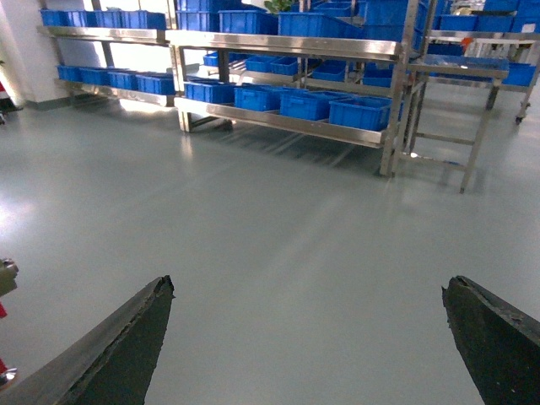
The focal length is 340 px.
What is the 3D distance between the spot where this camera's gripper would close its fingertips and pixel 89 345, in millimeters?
57

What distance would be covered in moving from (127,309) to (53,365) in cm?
1.9

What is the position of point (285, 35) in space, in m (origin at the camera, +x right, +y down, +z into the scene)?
(0.064, -1.189, 2.312)

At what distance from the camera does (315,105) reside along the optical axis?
2.412 meters

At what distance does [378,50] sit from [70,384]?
7.352 feet

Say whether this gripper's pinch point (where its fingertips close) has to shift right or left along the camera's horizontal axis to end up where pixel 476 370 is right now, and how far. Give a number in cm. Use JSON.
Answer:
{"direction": "right", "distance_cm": 4.2}

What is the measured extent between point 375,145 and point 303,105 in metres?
0.608

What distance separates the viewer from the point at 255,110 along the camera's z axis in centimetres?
270.1

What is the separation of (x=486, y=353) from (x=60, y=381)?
9.3 cm

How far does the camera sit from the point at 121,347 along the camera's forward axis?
7.3 centimetres

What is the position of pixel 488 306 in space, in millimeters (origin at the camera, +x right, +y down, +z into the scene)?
(52, 24, 84)

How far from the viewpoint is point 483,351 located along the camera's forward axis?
0.275ft

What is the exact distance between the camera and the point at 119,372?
2.85 inches

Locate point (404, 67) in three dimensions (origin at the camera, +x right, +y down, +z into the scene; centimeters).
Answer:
(78.3, -87.1, 206.2)

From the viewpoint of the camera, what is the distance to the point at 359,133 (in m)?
2.277

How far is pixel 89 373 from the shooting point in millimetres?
64

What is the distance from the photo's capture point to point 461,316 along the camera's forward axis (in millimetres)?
91

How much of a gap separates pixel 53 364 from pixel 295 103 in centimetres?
256.2

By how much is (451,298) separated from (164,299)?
0.267 ft

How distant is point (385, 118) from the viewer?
234.2cm
